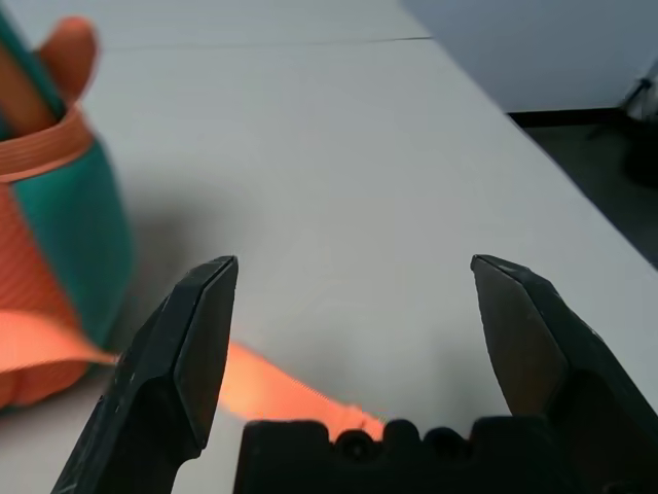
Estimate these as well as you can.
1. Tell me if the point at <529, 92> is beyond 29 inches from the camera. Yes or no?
yes
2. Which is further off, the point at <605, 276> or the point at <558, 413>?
point at <605, 276>
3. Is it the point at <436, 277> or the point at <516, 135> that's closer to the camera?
point at <436, 277>
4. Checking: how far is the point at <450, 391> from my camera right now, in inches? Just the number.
7.1
